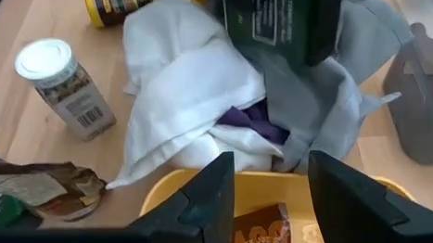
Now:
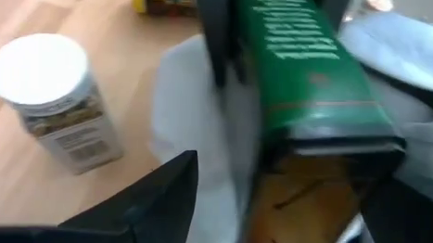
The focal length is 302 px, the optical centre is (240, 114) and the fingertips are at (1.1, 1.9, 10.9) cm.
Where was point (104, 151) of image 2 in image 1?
[100, 117]
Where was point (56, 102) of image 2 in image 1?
[59, 73]
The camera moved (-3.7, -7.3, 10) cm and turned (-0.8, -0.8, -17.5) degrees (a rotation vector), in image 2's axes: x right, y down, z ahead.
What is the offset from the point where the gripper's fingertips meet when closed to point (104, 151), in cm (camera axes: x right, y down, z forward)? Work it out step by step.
In image 1: (100, 117)
Lens distortion: small
Without the rotation = (100, 117) rotated by (0.8, 0.8, 17.5) degrees = (111, 71)
Shift in y = 71 - 151 = -80 px
Pixels from centre = 71 - 114 = -43 px
Depth = (focal length * move down - pixels from centre * move ahead) / shift = (302 * (-7.3) - (-43) * 10) / (-80) = (-2204.6 - (-430)) / (-80) = -1774.6 / (-80) = 22.2 cm
Right of the camera = (x - centre x) * depth / focal length = (104 - 240) * 22.2 / 302 = -10.0 cm
Down from the camera = (y - centre y) * depth / focal length = (151 - 114) * 22.2 / 302 = 2.7 cm
Offset = (right, down, depth) - fingertips = (-10.0, 2.7, 22.2) - (1.1, 1.9, 10.9) = (-11.1, 0.8, 11.3) cm
Between the fingers? no
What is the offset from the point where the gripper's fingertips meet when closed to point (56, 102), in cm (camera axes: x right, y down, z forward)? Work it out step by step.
In image 1: (59, 73)
Lens distortion: small
Without the rotation = (59, 73) rotated by (0.8, 0.8, 17.5) degrees = (85, 17)
Shift in y = 17 - 102 = -85 px
Pixels from centre = 17 - 114 = -97 px
Depth = (focal length * move down - pixels from centre * move ahead) / shift = (302 * (-7.3) - (-97) * 10) / (-85) = (-2204.6 - (-970)) / (-85) = -1234.6 / (-85) = 14.5 cm
Right of the camera = (x - centre x) * depth / focal length = (56 - 240) * 14.5 / 302 = -8.8 cm
Down from the camera = (y - centre y) * depth / focal length = (102 - 114) * 14.5 / 302 = -0.6 cm
Offset = (right, down, depth) - fingertips = (-8.8, -0.6, 14.5) - (1.1, 1.9, 10.9) = (-9.9, -2.5, 3.6) cm
Between the fingers? no
